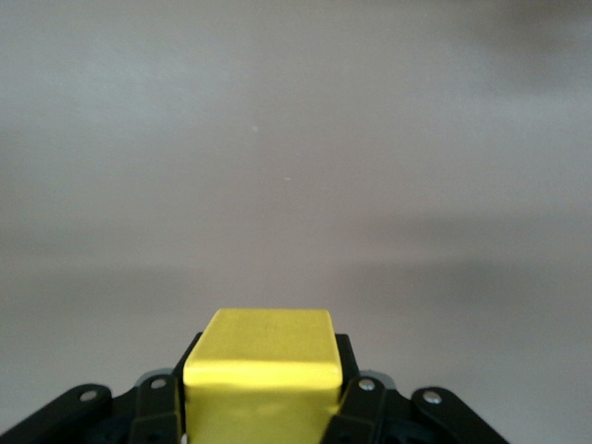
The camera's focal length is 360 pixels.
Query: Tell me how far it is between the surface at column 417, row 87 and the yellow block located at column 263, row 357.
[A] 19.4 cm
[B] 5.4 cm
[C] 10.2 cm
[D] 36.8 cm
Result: [D] 36.8 cm
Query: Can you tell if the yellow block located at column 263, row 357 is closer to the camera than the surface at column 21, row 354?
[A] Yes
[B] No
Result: [A] Yes
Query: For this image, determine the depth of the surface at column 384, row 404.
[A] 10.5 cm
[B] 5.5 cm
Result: [A] 10.5 cm
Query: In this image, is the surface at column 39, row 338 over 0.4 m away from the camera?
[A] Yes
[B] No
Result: [A] Yes
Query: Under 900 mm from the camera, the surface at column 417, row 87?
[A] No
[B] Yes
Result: [B] Yes
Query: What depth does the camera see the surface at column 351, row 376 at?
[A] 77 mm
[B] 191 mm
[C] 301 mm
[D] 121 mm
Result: [D] 121 mm
